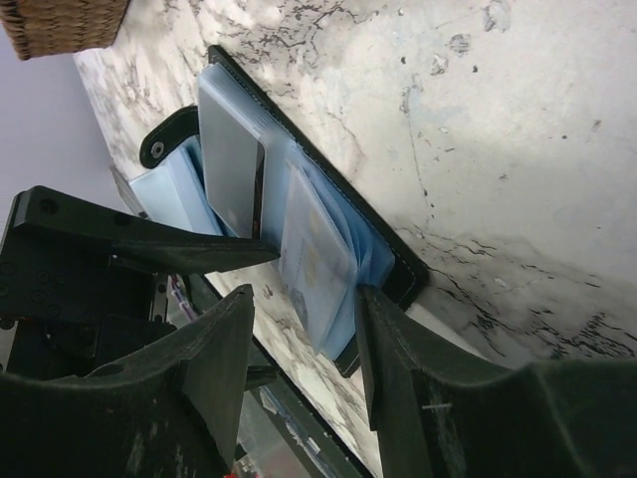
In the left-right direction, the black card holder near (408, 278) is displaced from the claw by 4 cm right.
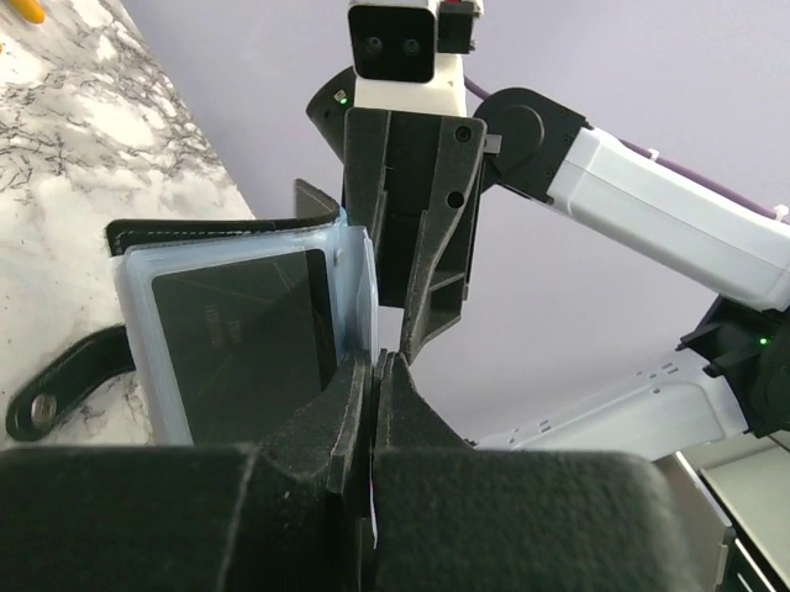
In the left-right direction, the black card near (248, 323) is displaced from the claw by 4 cm left.
